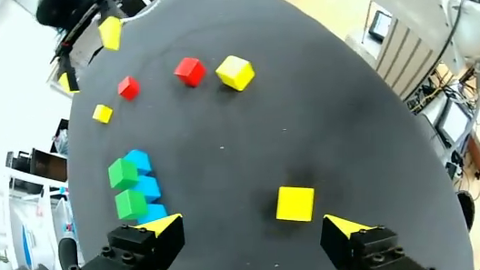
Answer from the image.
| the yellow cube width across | 32 millimeters. |
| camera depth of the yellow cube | 164 millimeters. |
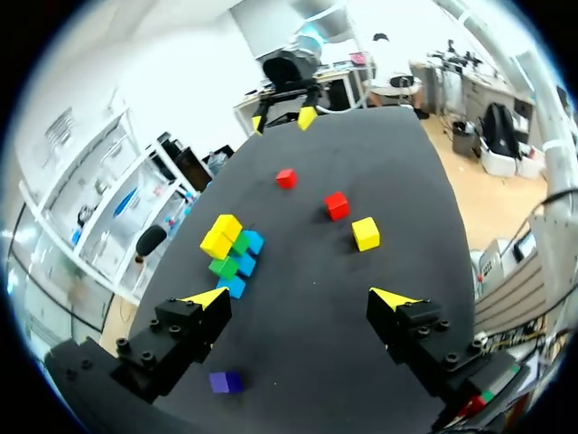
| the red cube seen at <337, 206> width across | 36 millimeters. |
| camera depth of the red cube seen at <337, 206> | 291 millimeters. |
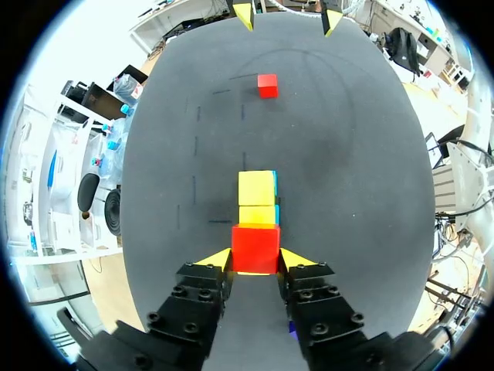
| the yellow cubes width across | 34 millimeters. |
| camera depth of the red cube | 108 millimeters. |
